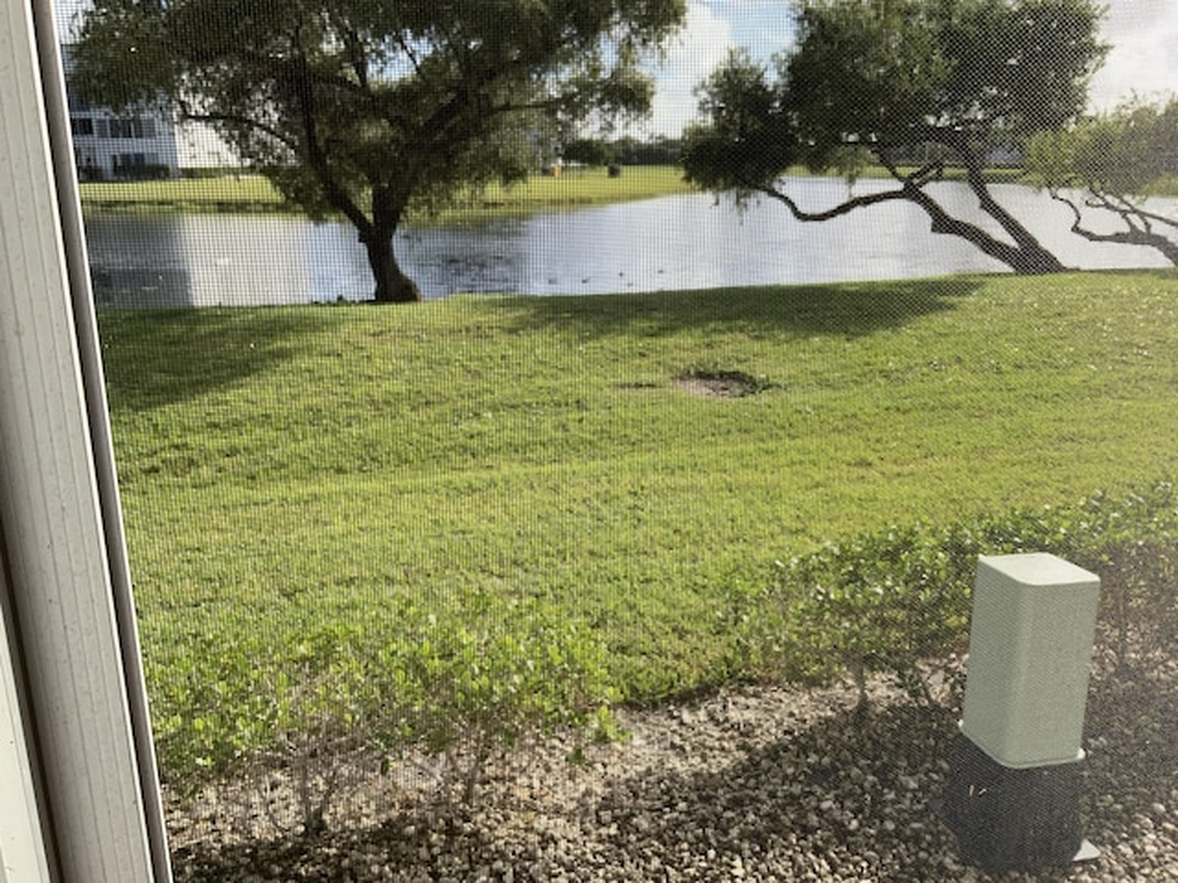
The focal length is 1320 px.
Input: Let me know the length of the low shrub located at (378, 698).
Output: Estimated 1.26 metres.
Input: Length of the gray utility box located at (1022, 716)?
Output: I'd guess 0.90 metres.
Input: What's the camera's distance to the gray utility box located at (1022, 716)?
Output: That's 3.75 metres.
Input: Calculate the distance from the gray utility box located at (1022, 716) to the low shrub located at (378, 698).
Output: approx 1.82 metres
